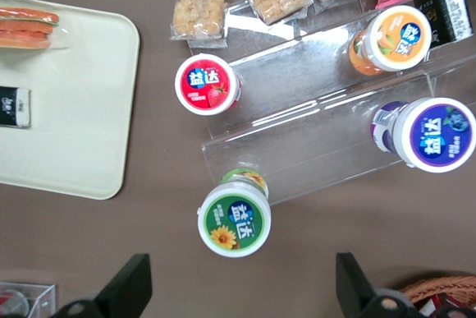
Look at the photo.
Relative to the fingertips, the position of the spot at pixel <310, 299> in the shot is lower.
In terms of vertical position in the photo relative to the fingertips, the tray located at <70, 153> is further up.
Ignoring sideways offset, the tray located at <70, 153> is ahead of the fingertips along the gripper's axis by 31 centimeters.
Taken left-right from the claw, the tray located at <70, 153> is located 28 centimeters left.
